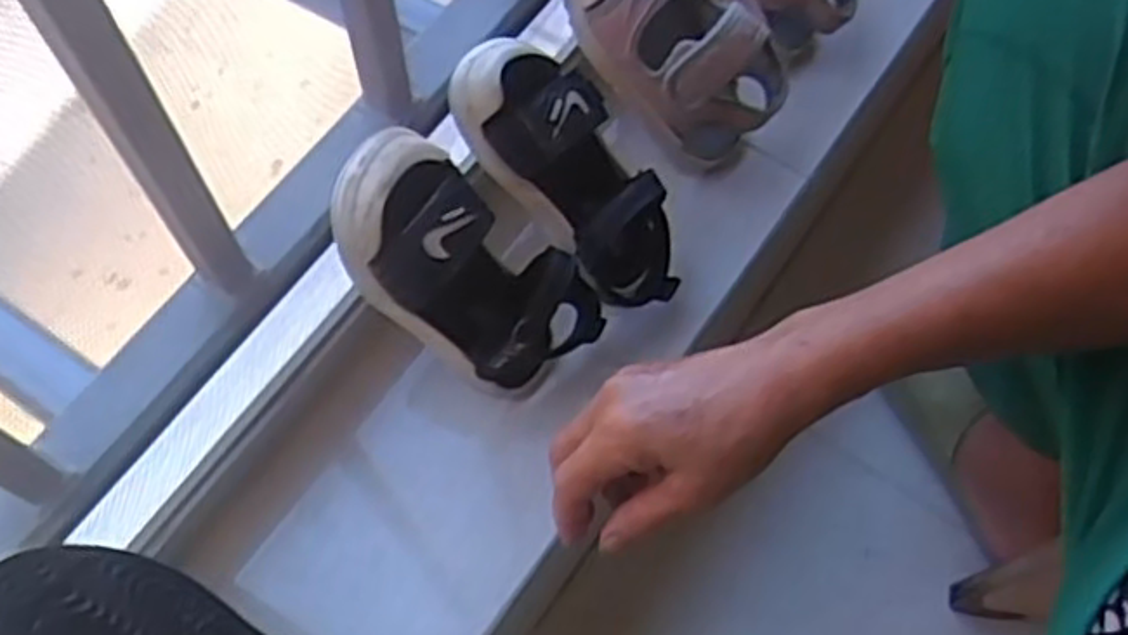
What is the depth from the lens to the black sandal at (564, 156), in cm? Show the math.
Opposite edges: (468, 53), (678, 287)
True size parallel to the image plane ≈ 17.8 cm
Size in the image = √((678 − 468)² + (287 − 53)²) = 314 px
Focal length ≈ 1040 px
Distance from the camera = focal length × true size ÷ size in the image = 1040 × 17.8 ÷ 314 = 59.0 cm
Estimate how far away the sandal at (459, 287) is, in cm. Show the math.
Opposite edges: (359, 147), (592, 342)
True size parallel to the image plane ≈ 16.4 cm
Size in the image = √((592 − 359)² + (342 − 147)²) = 304 px
Distance from the camera = focal length × true size ÷ size in the image = 1040 × 16.4 ÷ 304 = 56.1 cm
